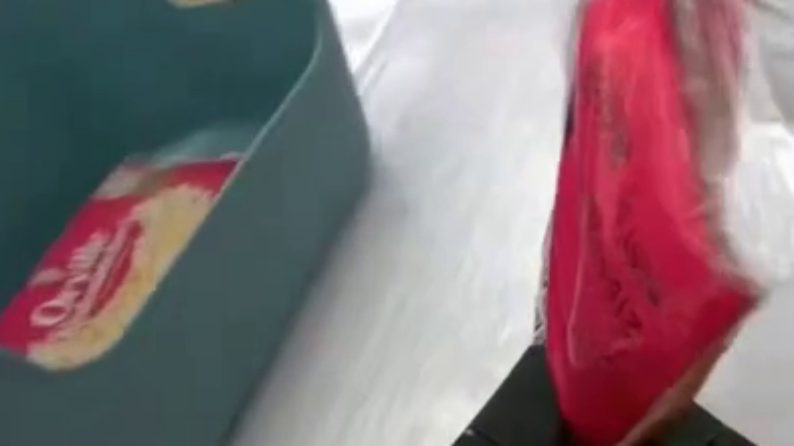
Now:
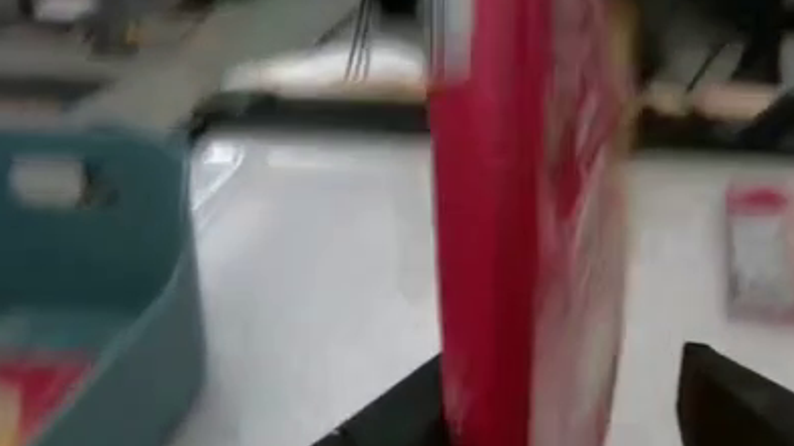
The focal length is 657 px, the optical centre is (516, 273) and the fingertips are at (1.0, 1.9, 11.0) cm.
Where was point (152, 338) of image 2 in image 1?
[301, 109]
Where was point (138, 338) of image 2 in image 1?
[285, 110]
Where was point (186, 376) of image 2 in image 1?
[351, 156]
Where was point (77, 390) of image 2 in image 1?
[237, 167]
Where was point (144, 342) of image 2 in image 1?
[293, 113]
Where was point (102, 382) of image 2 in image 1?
[257, 157]
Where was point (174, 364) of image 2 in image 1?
[336, 141]
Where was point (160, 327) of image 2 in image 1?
[307, 99]
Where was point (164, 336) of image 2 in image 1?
[315, 107]
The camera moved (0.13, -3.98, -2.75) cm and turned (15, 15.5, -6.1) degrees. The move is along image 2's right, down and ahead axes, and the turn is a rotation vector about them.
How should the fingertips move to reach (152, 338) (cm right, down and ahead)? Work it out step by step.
Match in image 1: (301, 109)
Lens distortion: small
Corrected for the turn = (301, 109) rotated by (-15, -15.5, 6.1) degrees = (104, 241)
Disparity in y = 241 - 338 = -97 px
Pixels from centre = 241 - 273 = -32 px
Depth = (focal length · move down - pixels from centre · move ahead) / disparity = (657 · (-3.98) - (-32) · (-2.75)) / (-97) = (-2614.86 - 88) / (-97) = -2702.86 / (-97) = 27.9 cm
Right of the camera ≈ -15.7 cm
Down from the camera ≈ 2.8 cm
From the fingertips = (right, down, depth) - fingertips = (-15.7, 2.8, 27.9) - (1.0, 1.9, 11.0) = (-16.7, 0.9, 16.9) cm
If I closed now, would that point be between the fingertips? no
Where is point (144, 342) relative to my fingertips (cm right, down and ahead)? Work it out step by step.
Match in image 1: (293, 113)
Lens distortion: small
Corrected for the turn = (293, 113) rotated by (-15, -15.5, 6.1) degrees = (93, 244)
Disparity in y = 244 - 342 = -98 px
Pixels from centre = 244 - 273 = -29 px
Depth = (focal length · move down - pixels from centre · move ahead) / disparity = (657 · (-3.98) - (-29) · (-2.75)) / (-98) = (-2614.86 - 79.75) / (-98) = -2694.61 / (-98) = 27.5 cm
Right of the camera ≈ -15.8 cm
Down from the camera ≈ 2.9 cm
From the fingertips = (right, down, depth) - fingertips = (-15.8, 2.9, 27.5) - (1.0, 1.9, 11.0) = (-16.8, 1.0, 16.5) cm
If I closed now, would that point be between the fingertips? no
